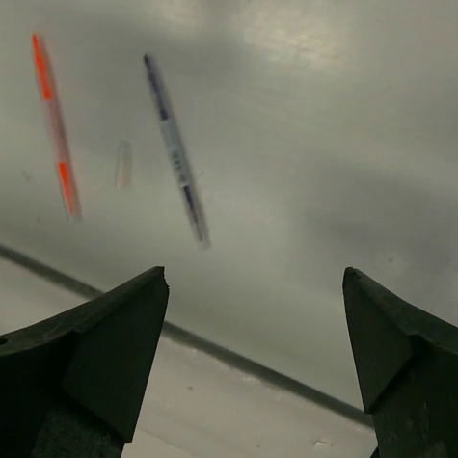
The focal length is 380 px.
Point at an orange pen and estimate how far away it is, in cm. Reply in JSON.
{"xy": [54, 125], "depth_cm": 30.0}
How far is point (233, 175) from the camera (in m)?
0.272
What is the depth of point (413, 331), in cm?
8.4
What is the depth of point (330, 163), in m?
0.250
